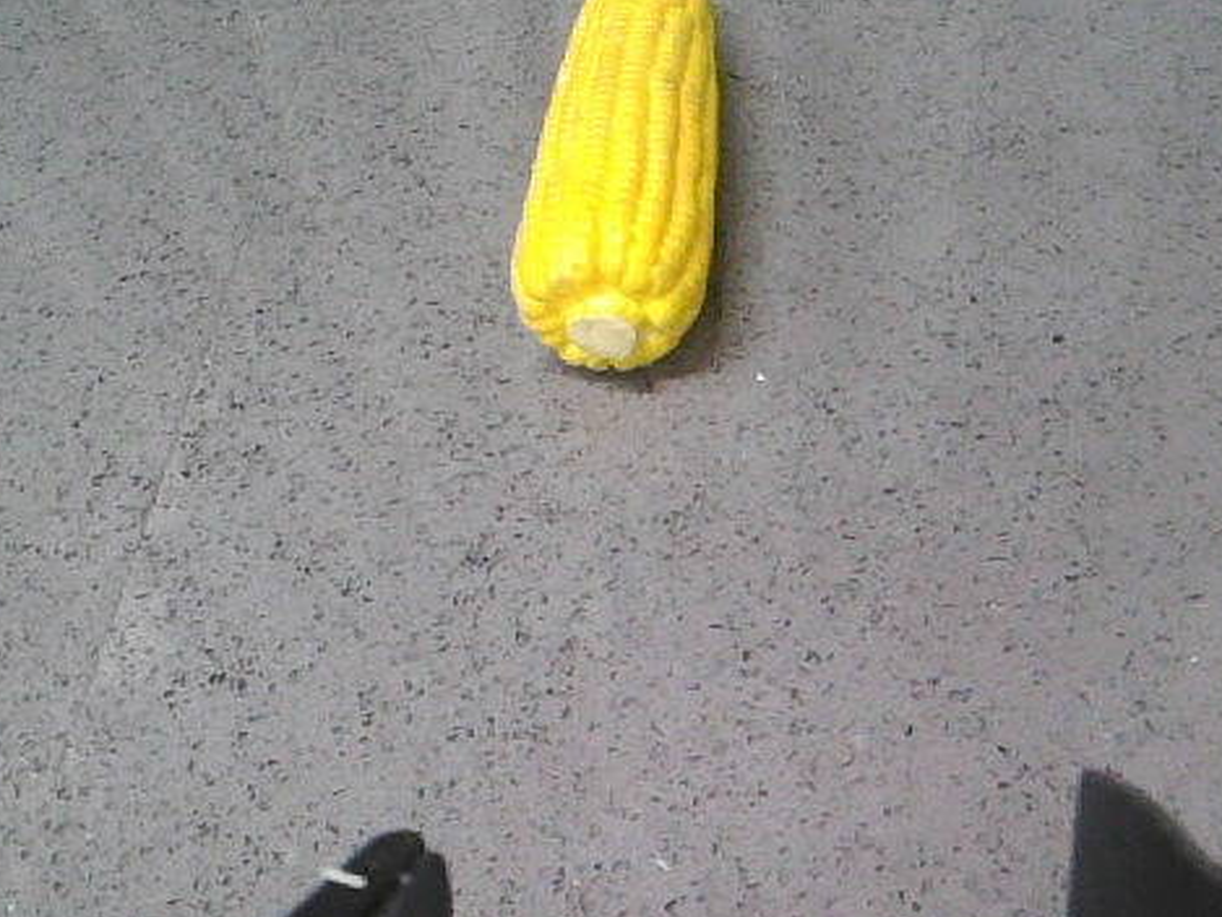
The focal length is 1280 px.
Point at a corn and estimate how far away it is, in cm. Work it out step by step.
Position in the image: (616, 168)
Edge pixels: (539, 150), (717, 185)
Size in pixels = √((717 − 539)² + (185 − 150)²) = 181 px
True size ≈ 4.9 cm
Depth = focal length × true size / size in pixels = 1280 × 4.9 / 181 = 34.7 cm
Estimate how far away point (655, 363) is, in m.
0.357
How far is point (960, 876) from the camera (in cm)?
26.5
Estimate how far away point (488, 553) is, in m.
0.318
